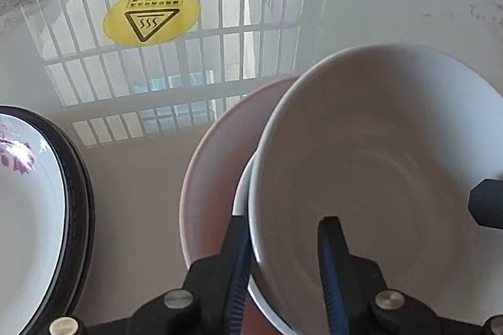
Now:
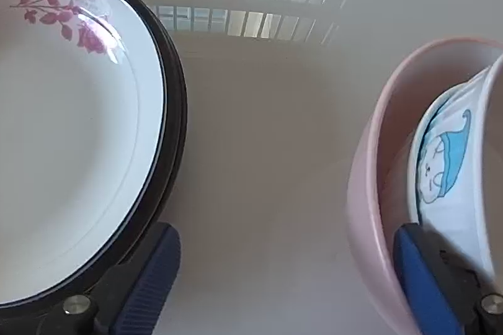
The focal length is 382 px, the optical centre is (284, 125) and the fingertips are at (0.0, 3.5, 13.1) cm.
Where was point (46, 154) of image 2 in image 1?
[2, 254]
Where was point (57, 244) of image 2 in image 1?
[12, 318]
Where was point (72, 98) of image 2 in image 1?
[14, 210]
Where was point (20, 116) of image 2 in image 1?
out of view
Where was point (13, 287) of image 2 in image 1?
out of view
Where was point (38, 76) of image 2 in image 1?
out of view
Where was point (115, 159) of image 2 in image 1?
[44, 249]
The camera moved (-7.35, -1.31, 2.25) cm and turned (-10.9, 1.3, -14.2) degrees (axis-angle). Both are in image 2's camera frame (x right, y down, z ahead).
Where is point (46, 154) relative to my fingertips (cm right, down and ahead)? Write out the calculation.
Same point in image 1: (2, 254)
Lens distortion: too large to triangulate
Estimated depth ≈ 15.6 cm
Right of the camera ≈ -11.3 cm
Down from the camera ≈ 1.4 cm
From the fingertips = (right, down, depth) − fingertips = (-11.3, 1.4, 15.6) − (0.0, 3.5, 13.1) = (-11.3, -2.1, 2.5) cm
Would closing now pinch that exact spot? no
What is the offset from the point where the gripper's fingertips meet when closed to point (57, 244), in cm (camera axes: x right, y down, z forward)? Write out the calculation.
Same point in image 1: (12, 318)
Lens distortion: too large to triangulate
Estimated depth ≈ 13.7 cm
Right of the camera ≈ -9.8 cm
Down from the camera ≈ 5.1 cm
From the fingertips = (right, down, depth) − fingertips = (-9.8, 5.1, 13.7) − (0.0, 3.5, 13.1) = (-9.8, 1.6, 0.6) cm
Would closing now pinch that exact spot? no
